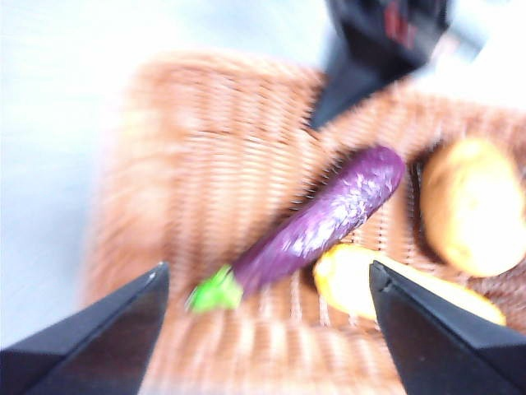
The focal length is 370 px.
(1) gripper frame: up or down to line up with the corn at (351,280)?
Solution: down
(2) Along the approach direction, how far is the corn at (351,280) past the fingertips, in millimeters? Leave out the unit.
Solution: 89
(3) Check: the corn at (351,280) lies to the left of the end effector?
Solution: nope
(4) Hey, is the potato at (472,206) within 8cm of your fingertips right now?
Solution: nope
